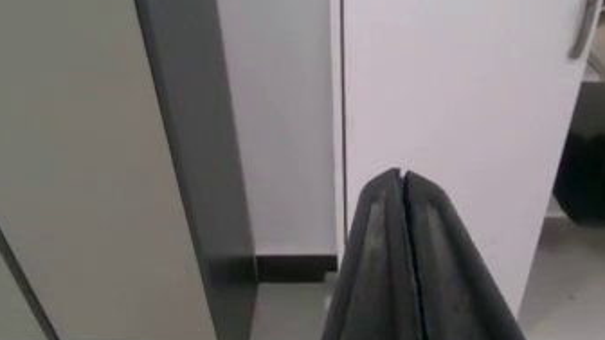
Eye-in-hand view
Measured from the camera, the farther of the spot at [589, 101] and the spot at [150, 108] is the spot at [589, 101].
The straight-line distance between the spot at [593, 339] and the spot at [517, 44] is 53.6 cm.
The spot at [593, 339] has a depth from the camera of 86.2 cm.
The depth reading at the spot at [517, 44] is 56.7 cm.
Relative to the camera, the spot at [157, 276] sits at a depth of 79.2 cm.
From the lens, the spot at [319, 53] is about 88.9 cm away.
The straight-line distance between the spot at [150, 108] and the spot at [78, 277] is 30.2 cm.
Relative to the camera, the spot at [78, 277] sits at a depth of 80.5 cm.
